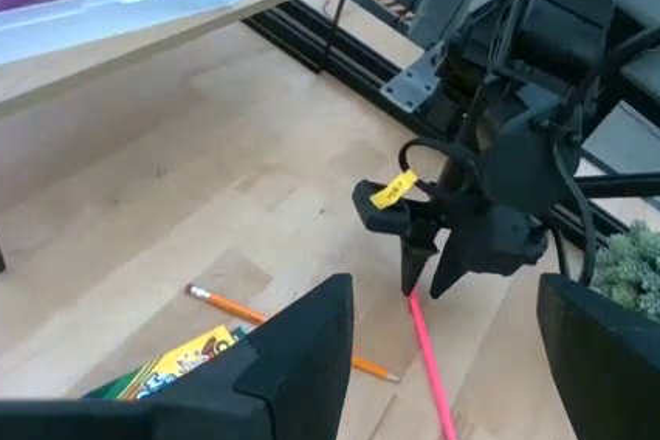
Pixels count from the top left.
> In a coordinate system for this image where y increases upward, would the pink pen at [436, 383] get a higher y value than the orange pencil at [216, 299]?
(1) yes (2) no
(2) no
> Suppose this picture is shown in a mirrored, selfie-style preview. Does the orange pencil at [216, 299] appear on the left or right side of the pink pen at [436, 383]?
(1) left (2) right
(2) right
> With the camera turning rightward, would whatever is at the centre of the current view leave the shot earlier or later than the orange pencil at [216, 299]?
(1) earlier (2) later
(2) later
